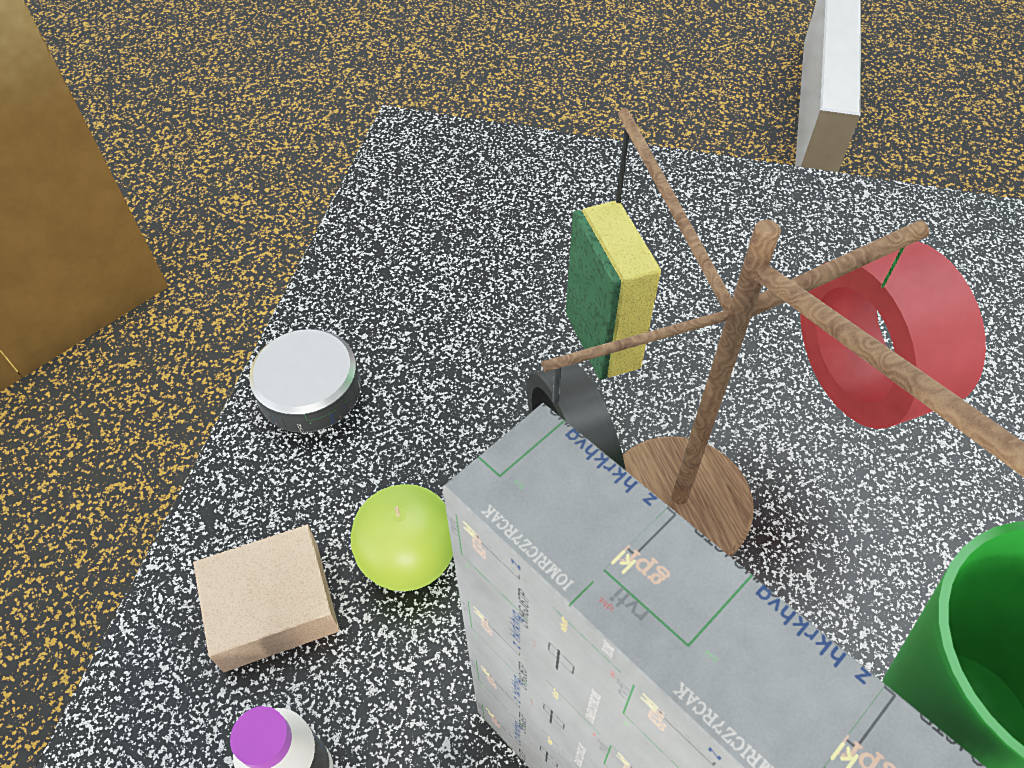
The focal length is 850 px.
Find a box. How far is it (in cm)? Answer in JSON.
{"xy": [264, 598], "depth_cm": 56.7}
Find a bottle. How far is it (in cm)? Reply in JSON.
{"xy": [276, 741], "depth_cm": 45.2}
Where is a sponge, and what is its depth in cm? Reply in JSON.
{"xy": [610, 285], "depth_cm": 54.5}
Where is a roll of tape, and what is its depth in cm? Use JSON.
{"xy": [916, 325], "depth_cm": 48.1}
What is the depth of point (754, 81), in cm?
227.0
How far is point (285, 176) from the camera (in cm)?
206.6
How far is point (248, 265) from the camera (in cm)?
189.6
